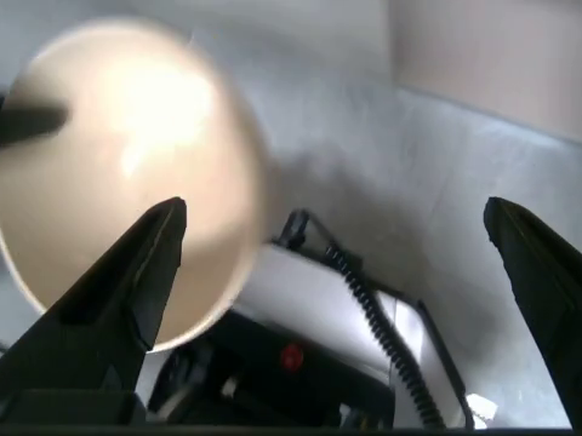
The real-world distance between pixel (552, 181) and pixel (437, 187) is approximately 18.5cm.
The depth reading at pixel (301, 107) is 76.4cm.
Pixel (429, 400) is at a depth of 45.4cm.
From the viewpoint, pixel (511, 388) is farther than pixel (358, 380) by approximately 15.4cm.
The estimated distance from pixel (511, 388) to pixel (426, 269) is 24.0cm.
